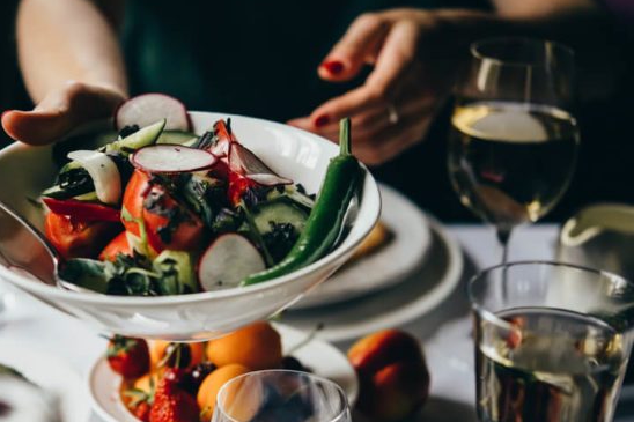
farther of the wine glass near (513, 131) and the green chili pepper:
The wine glass
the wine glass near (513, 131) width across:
0.091 m
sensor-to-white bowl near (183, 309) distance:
0.709 m
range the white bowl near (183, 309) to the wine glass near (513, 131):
0.402 m
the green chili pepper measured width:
0.019 m
